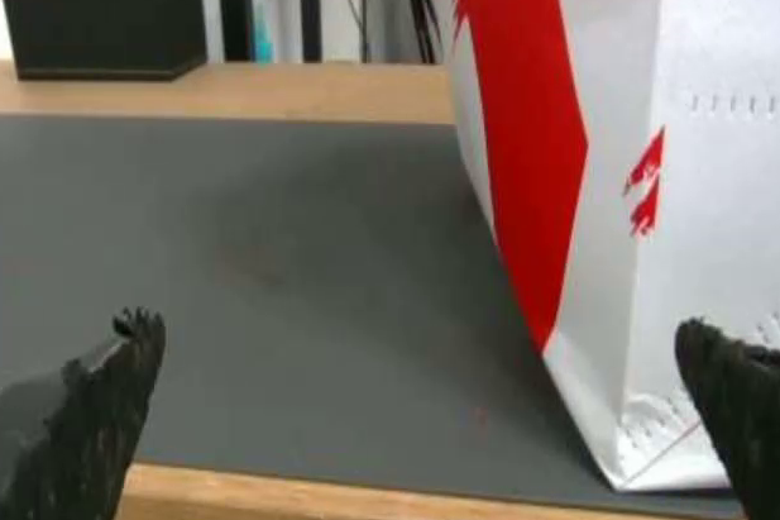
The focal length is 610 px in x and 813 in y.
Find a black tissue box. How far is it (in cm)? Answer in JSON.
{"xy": [86, 22], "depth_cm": 71.7}
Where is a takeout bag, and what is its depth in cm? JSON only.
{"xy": [714, 75], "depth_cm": 17.8}
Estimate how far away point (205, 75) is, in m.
0.765
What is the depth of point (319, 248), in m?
0.377
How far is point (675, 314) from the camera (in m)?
0.204
